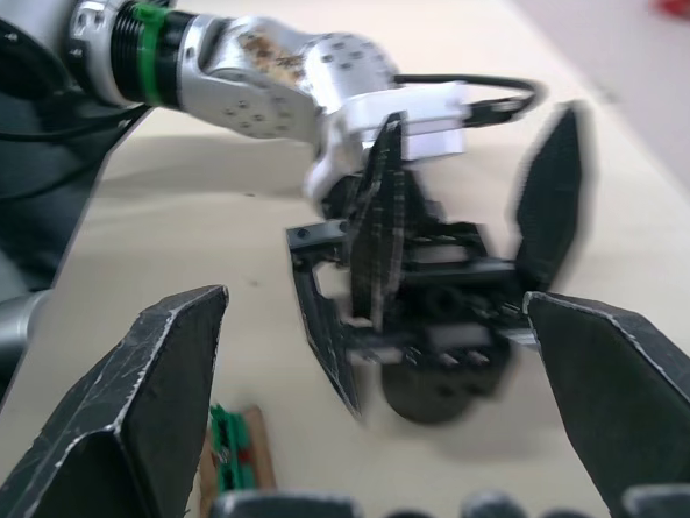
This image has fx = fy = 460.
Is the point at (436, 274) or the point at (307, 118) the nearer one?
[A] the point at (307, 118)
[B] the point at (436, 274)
B
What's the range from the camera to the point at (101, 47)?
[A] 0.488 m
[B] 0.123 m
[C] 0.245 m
C
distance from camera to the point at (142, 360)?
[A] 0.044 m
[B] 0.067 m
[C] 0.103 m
B
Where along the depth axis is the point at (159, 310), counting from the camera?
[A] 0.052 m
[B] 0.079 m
B
